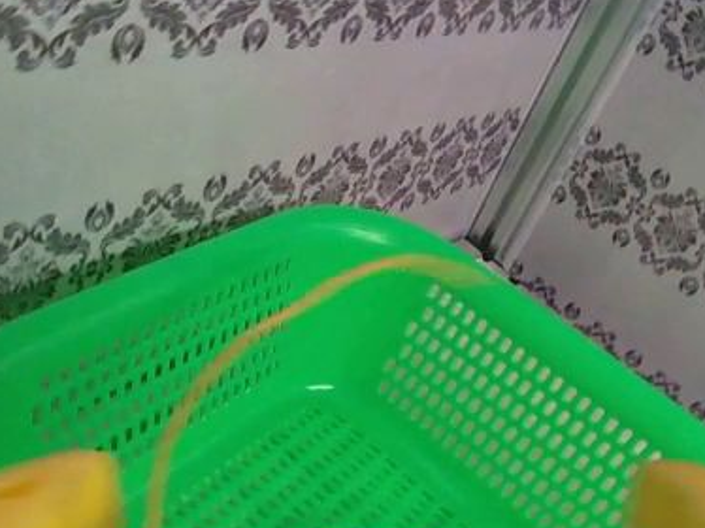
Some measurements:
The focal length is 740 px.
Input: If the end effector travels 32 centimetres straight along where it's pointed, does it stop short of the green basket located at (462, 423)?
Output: no
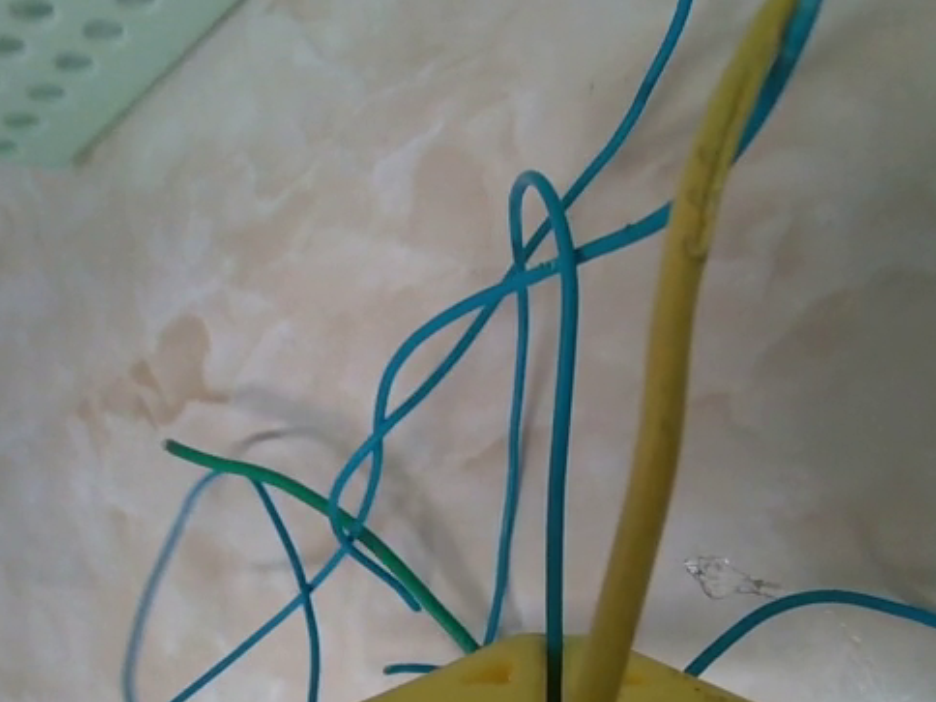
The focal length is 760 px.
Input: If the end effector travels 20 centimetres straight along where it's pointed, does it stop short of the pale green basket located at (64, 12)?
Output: no
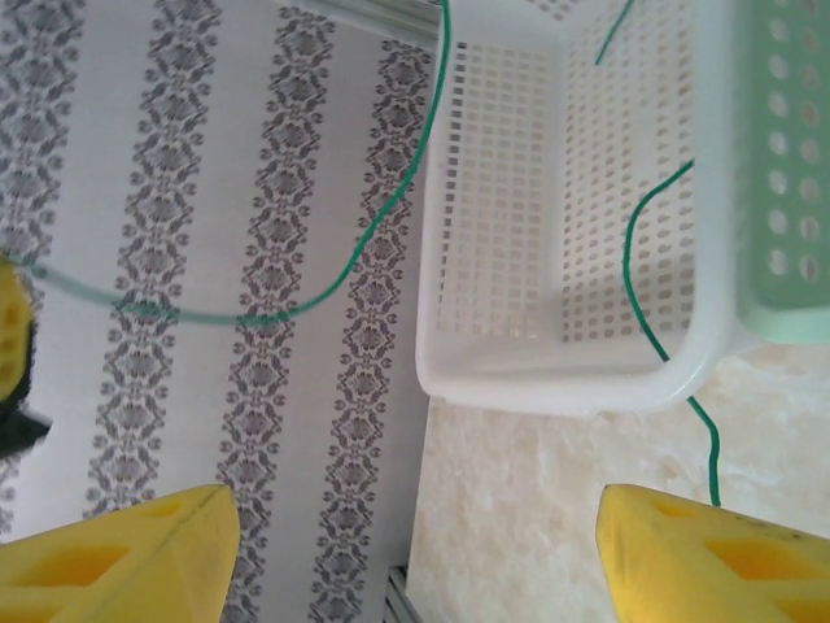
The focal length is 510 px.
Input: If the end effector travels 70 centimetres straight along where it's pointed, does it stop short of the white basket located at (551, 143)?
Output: no
